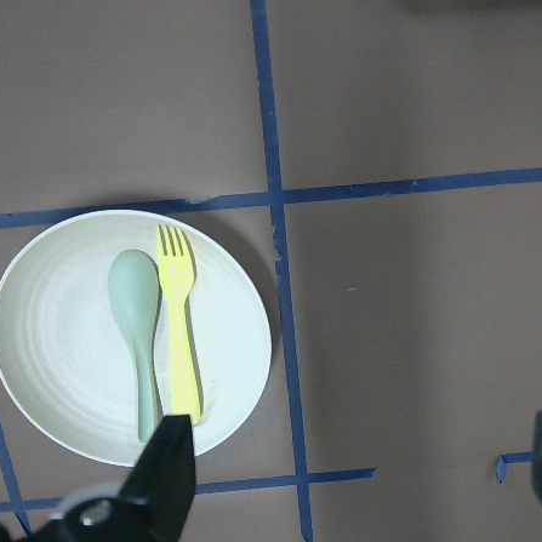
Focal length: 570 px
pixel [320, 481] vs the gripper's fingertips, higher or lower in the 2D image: lower
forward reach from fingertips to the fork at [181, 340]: 25.6 centimetres
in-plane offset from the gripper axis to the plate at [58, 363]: left by 22.1 centimetres, then down by 7.6 centimetres
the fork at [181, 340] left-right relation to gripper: left
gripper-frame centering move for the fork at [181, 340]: left by 12.2 centimetres, then down by 5.3 centimetres
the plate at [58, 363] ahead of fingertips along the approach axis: 26.5 centimetres
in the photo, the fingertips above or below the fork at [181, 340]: below
